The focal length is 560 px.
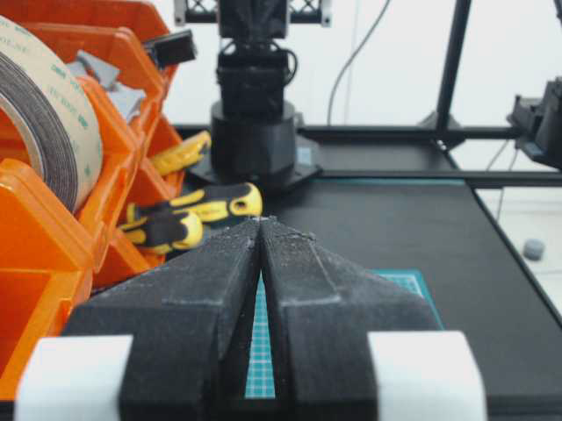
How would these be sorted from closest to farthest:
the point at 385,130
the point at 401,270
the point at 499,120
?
the point at 401,270 < the point at 385,130 < the point at 499,120

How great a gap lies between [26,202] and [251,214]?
21.4 centimetres

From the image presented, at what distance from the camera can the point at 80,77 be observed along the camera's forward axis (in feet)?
0.948

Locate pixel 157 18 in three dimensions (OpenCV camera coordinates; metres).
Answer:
(-0.099, -0.165, 0.488)

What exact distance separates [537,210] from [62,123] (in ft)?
7.515

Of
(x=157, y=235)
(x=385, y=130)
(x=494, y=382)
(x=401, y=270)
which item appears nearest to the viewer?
(x=157, y=235)

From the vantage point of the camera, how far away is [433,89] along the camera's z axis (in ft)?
6.681

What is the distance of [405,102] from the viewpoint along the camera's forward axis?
2.050 meters

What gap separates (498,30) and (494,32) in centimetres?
1.4

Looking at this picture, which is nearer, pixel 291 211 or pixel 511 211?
pixel 291 211

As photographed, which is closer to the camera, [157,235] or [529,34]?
[157,235]

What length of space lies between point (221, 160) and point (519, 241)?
157.4cm

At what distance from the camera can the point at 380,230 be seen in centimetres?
70.2

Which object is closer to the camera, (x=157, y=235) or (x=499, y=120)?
(x=157, y=235)

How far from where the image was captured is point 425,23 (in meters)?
1.909

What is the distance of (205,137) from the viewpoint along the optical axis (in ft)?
1.673

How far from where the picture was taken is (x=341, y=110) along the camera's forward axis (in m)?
2.034

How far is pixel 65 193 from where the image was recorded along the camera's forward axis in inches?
9.64

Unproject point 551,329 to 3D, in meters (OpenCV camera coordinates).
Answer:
(0.280, 0.122, 0.555)

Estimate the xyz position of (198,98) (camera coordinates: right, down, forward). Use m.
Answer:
(-0.256, -0.383, 1.972)

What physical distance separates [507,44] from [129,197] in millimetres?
1880

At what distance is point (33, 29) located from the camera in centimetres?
37.0

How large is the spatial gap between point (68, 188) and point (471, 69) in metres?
1.988
